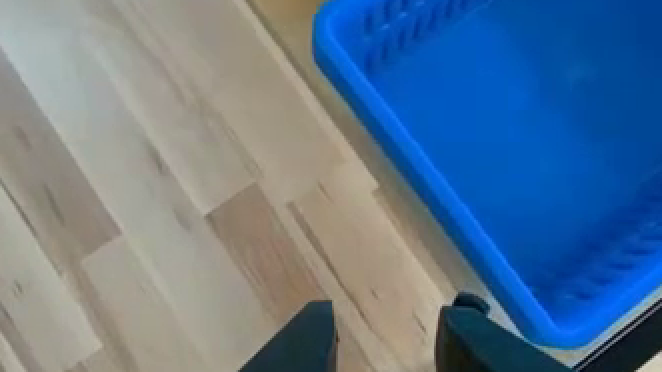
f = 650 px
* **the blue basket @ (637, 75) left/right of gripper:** Right.
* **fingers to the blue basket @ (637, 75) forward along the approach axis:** 6 in.
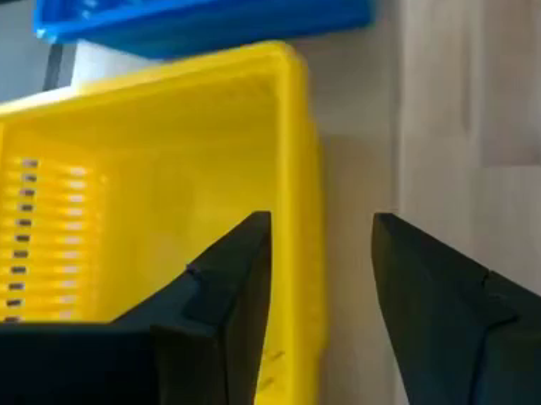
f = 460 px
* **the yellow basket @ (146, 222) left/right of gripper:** Left.
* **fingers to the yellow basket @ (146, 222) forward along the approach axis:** 5 in.
